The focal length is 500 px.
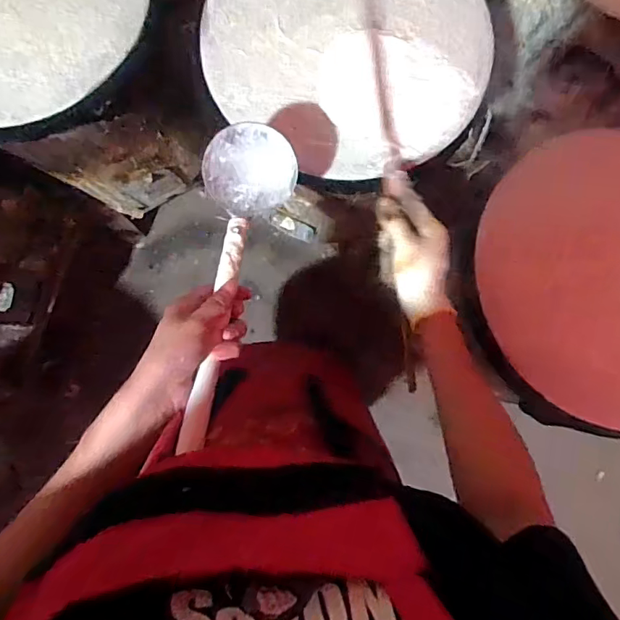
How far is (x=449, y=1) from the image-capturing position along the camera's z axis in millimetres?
625

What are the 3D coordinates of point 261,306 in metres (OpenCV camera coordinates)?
(-0.142, -0.018, 1.457)

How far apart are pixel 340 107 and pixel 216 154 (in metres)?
0.201

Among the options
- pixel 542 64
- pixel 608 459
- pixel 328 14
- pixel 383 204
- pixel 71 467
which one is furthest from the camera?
pixel 608 459

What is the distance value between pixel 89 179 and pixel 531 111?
3.130 feet

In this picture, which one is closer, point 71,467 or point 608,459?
point 71,467

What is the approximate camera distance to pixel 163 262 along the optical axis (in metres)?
1.519

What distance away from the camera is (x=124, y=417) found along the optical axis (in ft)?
1.291

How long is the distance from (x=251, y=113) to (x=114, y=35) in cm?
20.1

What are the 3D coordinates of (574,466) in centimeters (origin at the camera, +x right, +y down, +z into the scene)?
(74.8, 43.0, 147.8)

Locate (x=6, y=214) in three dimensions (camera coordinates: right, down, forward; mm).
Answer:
(-698, -226, 1132)

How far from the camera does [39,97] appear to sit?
591mm

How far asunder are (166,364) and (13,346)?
876mm

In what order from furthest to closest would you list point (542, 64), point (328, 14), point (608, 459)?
point (608, 459)
point (542, 64)
point (328, 14)

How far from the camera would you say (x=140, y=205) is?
1110mm

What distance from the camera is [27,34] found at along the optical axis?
1.928 feet

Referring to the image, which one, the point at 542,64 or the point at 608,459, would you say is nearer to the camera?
the point at 542,64

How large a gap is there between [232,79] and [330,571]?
55.0 centimetres

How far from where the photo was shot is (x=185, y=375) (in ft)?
1.354

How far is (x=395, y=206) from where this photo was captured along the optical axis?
543 millimetres

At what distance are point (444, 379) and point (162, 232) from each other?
1157mm

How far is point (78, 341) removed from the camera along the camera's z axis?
132.6cm

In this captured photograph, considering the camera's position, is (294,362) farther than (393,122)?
Yes
